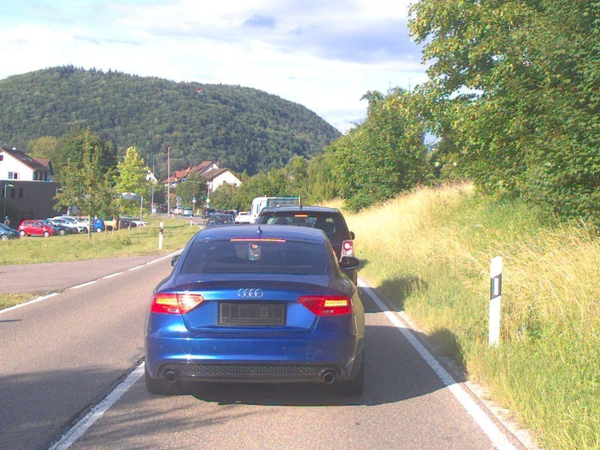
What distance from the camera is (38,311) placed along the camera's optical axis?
13.3 meters

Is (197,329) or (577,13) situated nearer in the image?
(197,329)

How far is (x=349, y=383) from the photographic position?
276 inches

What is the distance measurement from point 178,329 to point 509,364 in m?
3.27

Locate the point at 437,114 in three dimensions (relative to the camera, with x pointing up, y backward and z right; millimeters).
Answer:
(3123, -25605, 4078)

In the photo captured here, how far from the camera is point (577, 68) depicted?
56.8 ft

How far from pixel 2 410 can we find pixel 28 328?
476 centimetres

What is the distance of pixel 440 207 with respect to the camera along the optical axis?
39.9 meters

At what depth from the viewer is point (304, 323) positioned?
6553mm

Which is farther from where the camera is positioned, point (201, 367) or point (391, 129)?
point (391, 129)

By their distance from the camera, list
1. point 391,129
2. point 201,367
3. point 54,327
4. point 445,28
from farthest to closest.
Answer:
point 391,129 > point 445,28 > point 54,327 > point 201,367

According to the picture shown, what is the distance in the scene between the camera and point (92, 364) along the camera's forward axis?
8726mm

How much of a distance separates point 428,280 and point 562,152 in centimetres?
369

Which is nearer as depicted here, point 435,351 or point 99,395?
point 99,395

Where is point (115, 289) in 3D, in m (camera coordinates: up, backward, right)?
(-1.21, -17.24, -3.61)

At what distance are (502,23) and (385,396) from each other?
60.0ft

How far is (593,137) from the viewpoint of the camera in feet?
59.1

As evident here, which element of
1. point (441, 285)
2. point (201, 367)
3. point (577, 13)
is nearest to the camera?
point (201, 367)

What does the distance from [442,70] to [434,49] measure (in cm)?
125

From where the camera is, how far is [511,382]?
7435 millimetres

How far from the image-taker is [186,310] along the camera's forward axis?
22.0 ft

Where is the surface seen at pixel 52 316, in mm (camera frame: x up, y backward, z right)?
(-1254, -12769, -3576)

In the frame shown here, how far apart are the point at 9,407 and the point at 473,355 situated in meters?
4.59
